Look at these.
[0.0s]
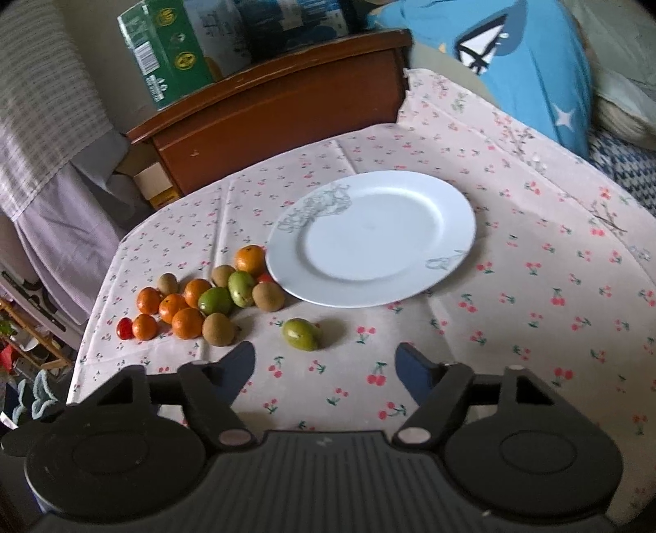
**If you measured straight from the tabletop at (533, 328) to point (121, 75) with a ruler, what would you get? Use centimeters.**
106.9 centimetres

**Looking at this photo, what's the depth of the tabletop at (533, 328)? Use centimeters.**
18.0 centimetres

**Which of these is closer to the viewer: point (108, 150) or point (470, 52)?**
point (470, 52)

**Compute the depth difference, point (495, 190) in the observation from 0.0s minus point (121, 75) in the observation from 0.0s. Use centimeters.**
-31.2 centimetres

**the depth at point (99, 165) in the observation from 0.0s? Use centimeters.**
53.6 centimetres

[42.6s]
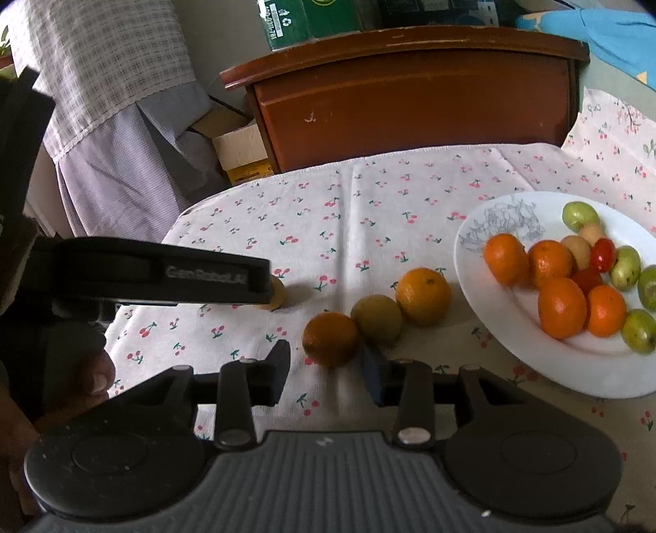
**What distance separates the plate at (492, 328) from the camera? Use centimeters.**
14.2 centimetres

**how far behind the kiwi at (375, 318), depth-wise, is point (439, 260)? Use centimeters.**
5.2 centimetres

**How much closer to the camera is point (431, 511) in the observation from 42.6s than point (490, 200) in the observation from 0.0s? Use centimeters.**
25.0 centimetres

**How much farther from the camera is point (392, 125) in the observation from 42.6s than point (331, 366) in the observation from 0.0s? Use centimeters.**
13.4 centimetres

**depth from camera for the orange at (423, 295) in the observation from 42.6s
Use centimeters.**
16.3 centimetres

